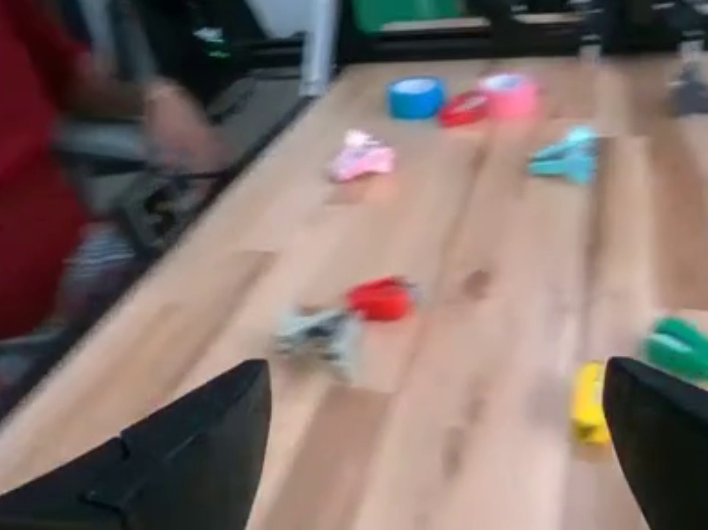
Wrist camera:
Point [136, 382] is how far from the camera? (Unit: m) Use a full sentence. The range from the camera to point [136, 382] is 0.364 m.
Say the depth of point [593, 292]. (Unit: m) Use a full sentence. Measured from the camera, point [593, 292] is 0.354 m away.
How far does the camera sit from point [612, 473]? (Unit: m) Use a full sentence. The camera's distance to point [612, 473] comes out to 0.258 m.
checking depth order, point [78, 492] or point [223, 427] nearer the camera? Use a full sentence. Depth-wise, of point [78, 492] and point [223, 427], the nearer is point [78, 492].
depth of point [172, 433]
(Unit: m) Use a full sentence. Relative to the camera, point [172, 433] sits at a depth of 0.077 m.
